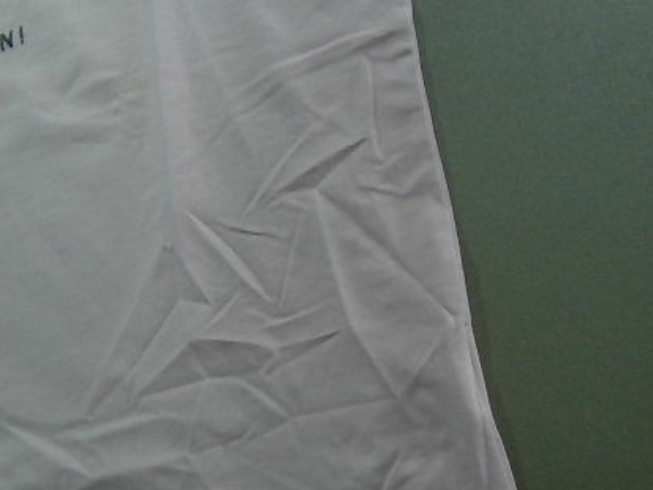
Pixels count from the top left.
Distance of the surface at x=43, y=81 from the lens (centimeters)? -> 35.3cm.
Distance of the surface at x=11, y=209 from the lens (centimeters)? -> 34.3cm.
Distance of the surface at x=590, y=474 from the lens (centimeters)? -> 23.0cm.
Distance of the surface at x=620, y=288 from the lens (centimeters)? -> 23.8cm.
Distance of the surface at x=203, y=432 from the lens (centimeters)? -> 28.4cm.
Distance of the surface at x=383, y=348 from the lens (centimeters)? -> 26.3cm.
